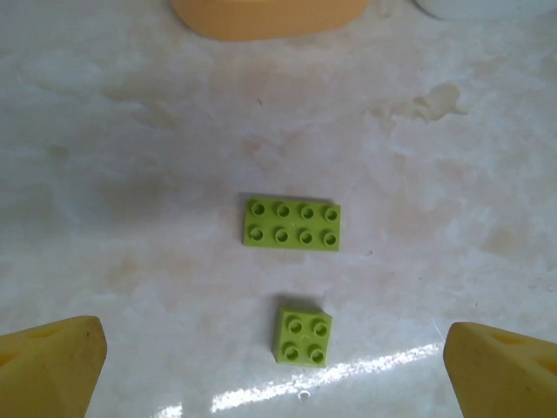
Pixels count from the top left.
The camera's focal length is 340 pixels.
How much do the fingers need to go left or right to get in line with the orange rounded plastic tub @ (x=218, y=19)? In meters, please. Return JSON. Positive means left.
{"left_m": 0.034}
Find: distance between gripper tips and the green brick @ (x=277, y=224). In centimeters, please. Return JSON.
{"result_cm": 12.9}
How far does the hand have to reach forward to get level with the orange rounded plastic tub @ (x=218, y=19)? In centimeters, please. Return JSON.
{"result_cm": 15.8}
